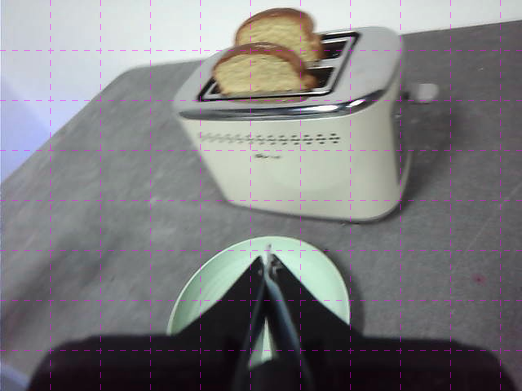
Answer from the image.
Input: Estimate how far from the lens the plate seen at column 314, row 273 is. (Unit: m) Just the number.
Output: 0.416
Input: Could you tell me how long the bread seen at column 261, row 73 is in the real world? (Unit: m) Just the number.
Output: 0.099
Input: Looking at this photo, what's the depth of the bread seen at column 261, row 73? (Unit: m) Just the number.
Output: 0.368
